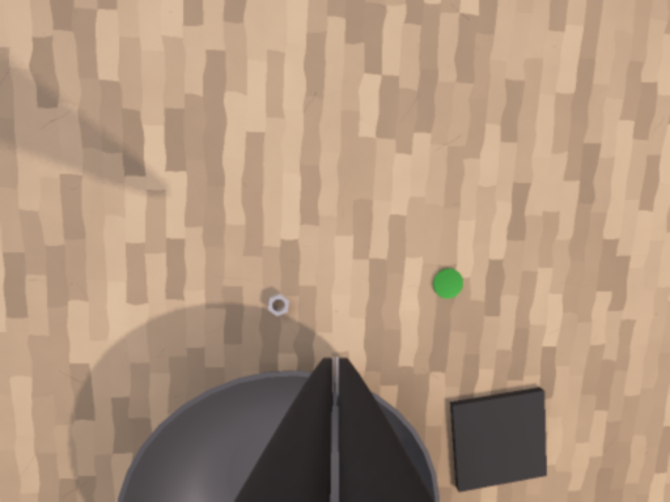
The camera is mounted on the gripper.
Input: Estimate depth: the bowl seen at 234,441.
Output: 28.5 centimetres
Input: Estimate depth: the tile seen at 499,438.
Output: 30.6 centimetres
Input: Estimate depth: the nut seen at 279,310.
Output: 27.5 centimetres
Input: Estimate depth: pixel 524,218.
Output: 28.9 centimetres
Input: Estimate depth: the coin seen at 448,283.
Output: 28.8 centimetres
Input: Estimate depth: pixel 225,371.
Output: 28.1 centimetres
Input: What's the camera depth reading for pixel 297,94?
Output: 26.0 centimetres
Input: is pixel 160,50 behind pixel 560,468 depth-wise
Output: no
